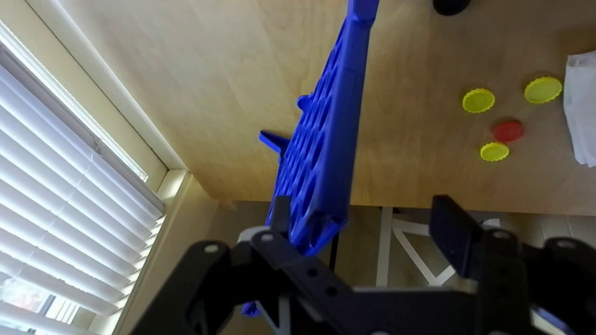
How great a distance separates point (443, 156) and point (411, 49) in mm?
186

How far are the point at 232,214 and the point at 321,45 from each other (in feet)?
1.930

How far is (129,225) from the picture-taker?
0.557 m

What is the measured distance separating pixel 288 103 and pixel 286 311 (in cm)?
37.1

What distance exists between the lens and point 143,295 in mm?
577

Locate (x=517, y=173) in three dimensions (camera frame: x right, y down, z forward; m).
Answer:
(0.303, 0.005, 0.478)

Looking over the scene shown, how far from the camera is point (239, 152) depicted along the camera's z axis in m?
0.558

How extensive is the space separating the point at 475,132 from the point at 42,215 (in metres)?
0.549

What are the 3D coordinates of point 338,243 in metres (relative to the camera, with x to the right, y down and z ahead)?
(0.140, 0.273, 1.265)

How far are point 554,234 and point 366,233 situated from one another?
0.622 meters

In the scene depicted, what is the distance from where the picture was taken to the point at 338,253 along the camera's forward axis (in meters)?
1.263

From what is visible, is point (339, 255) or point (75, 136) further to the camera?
point (339, 255)

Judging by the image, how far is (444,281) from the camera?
108.0cm

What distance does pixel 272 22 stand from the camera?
359 millimetres

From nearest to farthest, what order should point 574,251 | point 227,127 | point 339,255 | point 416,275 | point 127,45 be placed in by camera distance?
point 574,251 → point 127,45 → point 227,127 → point 416,275 → point 339,255

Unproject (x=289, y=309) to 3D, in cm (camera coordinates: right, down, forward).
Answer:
(-0.3, 4.1, 10.0)

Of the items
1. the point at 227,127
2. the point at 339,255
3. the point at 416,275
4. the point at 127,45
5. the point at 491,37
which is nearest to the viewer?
the point at 491,37

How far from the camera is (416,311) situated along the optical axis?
8.7cm

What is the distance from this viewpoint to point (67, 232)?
455 mm

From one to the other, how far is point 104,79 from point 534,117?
1.869 ft

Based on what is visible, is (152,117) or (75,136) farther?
(152,117)

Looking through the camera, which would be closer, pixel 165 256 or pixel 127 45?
pixel 127 45

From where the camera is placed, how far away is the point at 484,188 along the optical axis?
0.520m
